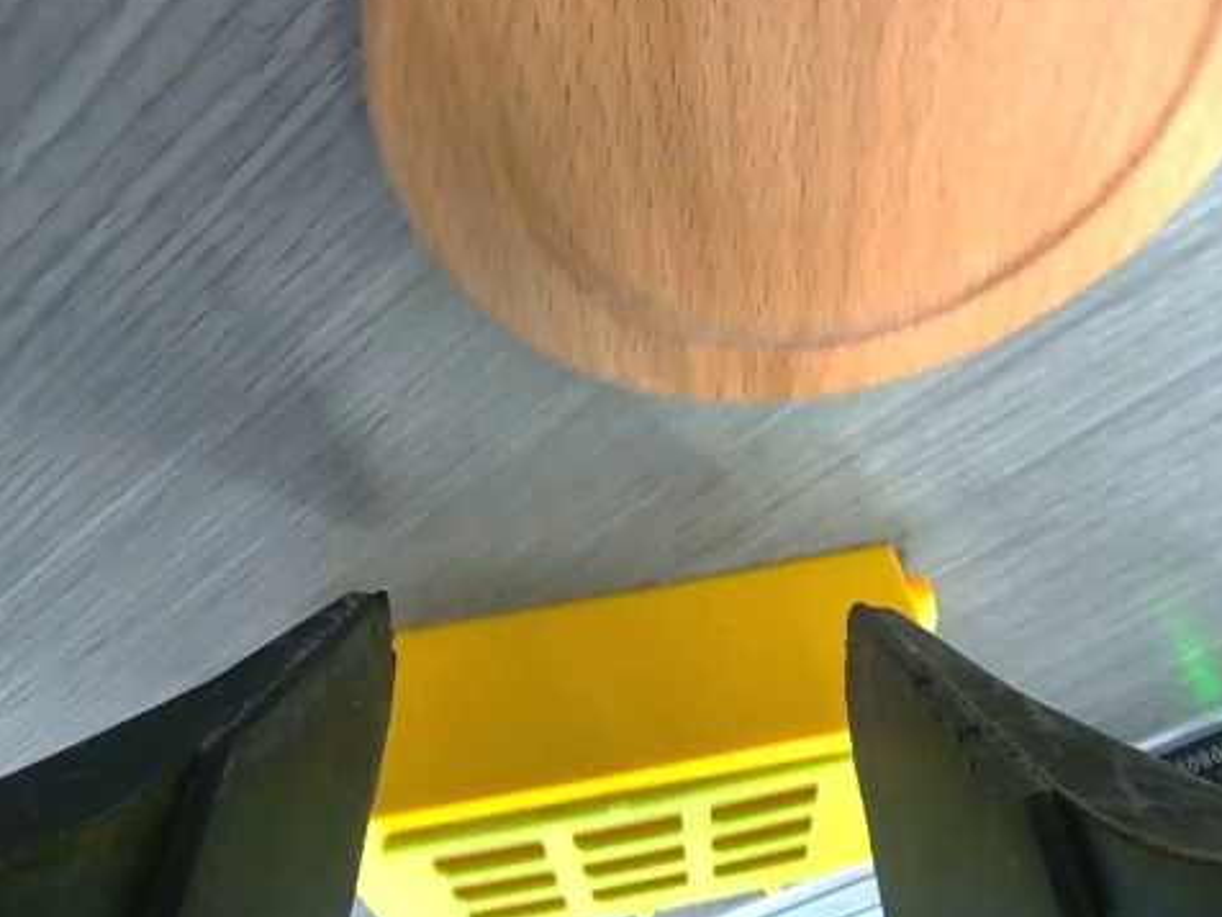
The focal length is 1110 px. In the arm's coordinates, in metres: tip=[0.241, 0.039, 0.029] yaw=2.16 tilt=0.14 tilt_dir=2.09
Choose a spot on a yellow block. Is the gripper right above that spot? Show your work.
Yellow block: pixel (614, 782)
Spot straight below the gripper: (596, 500)
Gap right in the picture ≈ -0.001 m
Gap up in the picture ≈ -0.028 m
Picture right, in the arm's axes = (cos(yaw), sin(yaw)) = (cos(2.16), sin(2.16)) = (-0.556, 0.831)
Picture up, in the arm's axes = (-sin(yaw), cos(yaw)) = (-0.831, -0.556)
Move = gap right × picture right + gap up × picture up = -0.001 × (-0.556, 0.831) + (-0.028) × (-0.831, -0.556) = (0.024, 0.015) m
New position = tip + move = (0.241, 0.039) + (0.024, 0.015) = (0.265, 0.054) m
Length of the move = √(0.024² + 0.015²) = 0.028 m
Lined up (within 0.02 m)? 0.028 ≥ 0.02, so no
